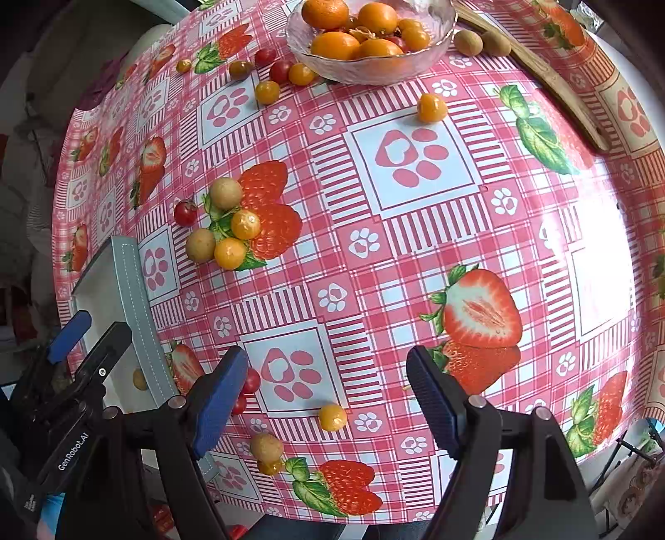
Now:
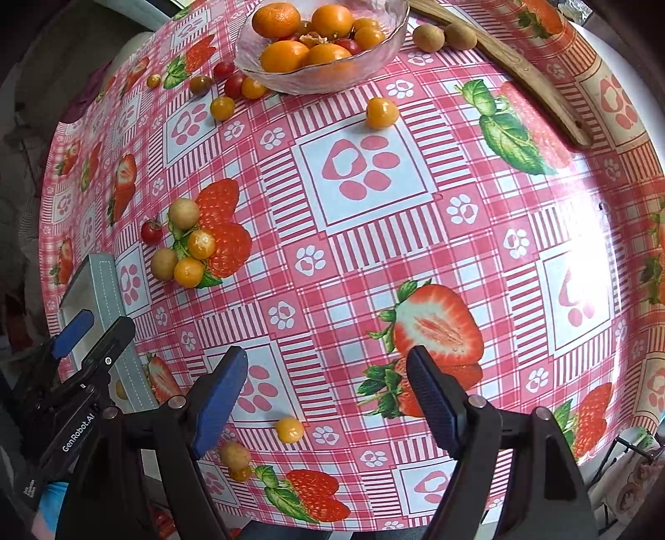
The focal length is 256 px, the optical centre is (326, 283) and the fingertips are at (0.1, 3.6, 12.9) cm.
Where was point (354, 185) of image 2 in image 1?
[407, 173]
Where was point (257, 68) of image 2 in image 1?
[313, 54]
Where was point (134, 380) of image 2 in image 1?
[155, 369]
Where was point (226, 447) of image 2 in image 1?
[258, 439]
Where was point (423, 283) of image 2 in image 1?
[472, 268]
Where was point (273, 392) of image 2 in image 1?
[316, 378]
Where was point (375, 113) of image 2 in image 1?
[427, 108]
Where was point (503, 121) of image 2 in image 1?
[535, 124]
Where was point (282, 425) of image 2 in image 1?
[325, 413]
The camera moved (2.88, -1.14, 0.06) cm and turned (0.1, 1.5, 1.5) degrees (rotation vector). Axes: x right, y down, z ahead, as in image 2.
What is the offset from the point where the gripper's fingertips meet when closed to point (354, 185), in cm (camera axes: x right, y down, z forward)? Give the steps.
In image 1: (407, 173)
Lens distortion: too large to triangulate
Depth by eye ≈ 14.7 cm
Right of the camera ≈ 1.7 cm
Down from the camera ≈ -6.0 cm
From the fingertips = (right, down, depth) − fingertips = (1.7, -6.0, 14.7) − (0.1, 3.6, 12.9) = (1.6, -9.6, 1.8) cm
Between the fingers? no
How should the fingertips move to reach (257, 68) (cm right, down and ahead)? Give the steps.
In image 1: (313, 54)
Lens distortion: too large to triangulate
Depth by eye ≈ 12.8 cm
Right of the camera ≈ -4.8 cm
Down from the camera ≈ -15.2 cm
From the fingertips = (right, down, depth) − fingertips = (-4.8, -15.2, 12.8) − (0.1, 3.6, 12.9) = (-4.9, -18.8, -0.1) cm
Between the fingers? no
